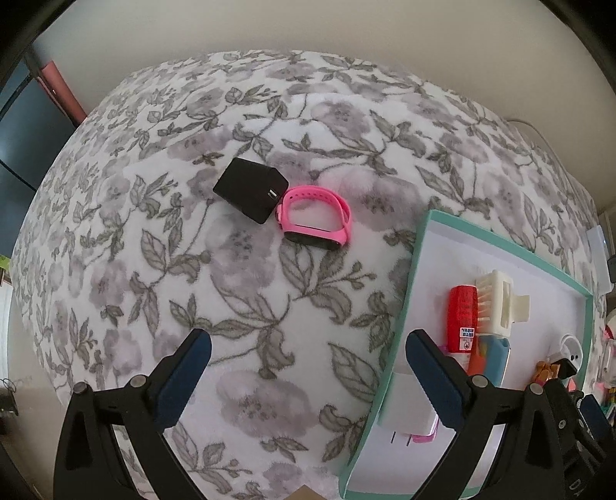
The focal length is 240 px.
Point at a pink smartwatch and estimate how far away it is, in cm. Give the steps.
Location: (330, 240)
Opposite edges: (276, 208), (351, 224)
Apparent size = √((351 − 276)² + (224 − 208)²) = 77 px
Real size ≈ 6.1 cm
Distance from the camera = focal length × real size ÷ apparent size = 240 × 6.1 ÷ 77 = 19.0 cm
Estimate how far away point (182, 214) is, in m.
0.205
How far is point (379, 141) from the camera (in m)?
0.216
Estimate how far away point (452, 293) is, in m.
0.158
